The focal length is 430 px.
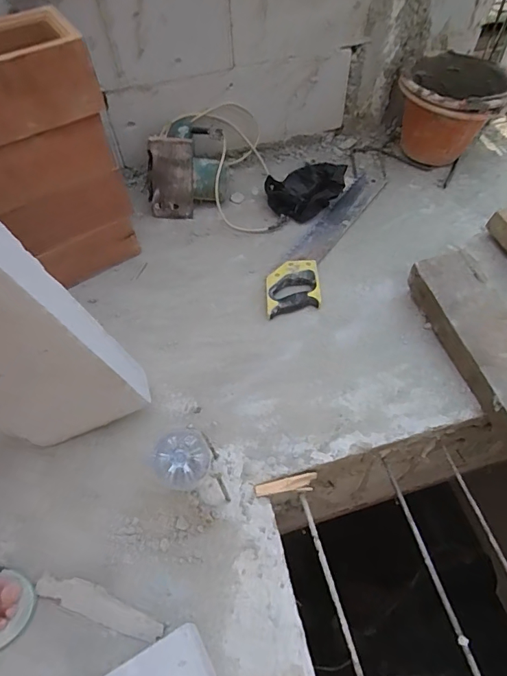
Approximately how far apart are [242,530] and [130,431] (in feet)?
0.826

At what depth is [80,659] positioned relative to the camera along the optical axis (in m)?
0.574

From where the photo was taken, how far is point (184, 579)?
24.36 inches

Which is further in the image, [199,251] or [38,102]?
[199,251]

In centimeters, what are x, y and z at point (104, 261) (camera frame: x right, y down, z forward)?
(-32.6, -16.7, 94.6)

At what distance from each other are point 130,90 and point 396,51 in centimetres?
64.6

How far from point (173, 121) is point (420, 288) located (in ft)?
2.287

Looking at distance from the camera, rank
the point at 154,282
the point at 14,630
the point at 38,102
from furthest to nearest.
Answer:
1. the point at 154,282
2. the point at 38,102
3. the point at 14,630

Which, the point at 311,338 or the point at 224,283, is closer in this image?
the point at 311,338

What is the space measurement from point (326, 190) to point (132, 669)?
38.24 inches

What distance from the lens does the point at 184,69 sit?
99.8 centimetres

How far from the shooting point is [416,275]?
2.696ft

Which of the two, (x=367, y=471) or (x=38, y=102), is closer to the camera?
(x=38, y=102)

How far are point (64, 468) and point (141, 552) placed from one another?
0.670ft

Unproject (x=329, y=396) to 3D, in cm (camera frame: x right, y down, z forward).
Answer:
(13.6, 10.4, 77.4)

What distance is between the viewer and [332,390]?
0.781 m

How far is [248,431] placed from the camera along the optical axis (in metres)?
0.745

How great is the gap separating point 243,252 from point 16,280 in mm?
629

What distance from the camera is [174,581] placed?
61.7 cm

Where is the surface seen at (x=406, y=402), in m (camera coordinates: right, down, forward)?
(0.268, 0.113, 0.764)

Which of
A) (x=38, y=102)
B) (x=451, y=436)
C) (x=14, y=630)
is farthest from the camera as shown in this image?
(x=451, y=436)

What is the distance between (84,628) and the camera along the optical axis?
593 mm

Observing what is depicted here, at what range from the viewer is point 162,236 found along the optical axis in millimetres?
1071
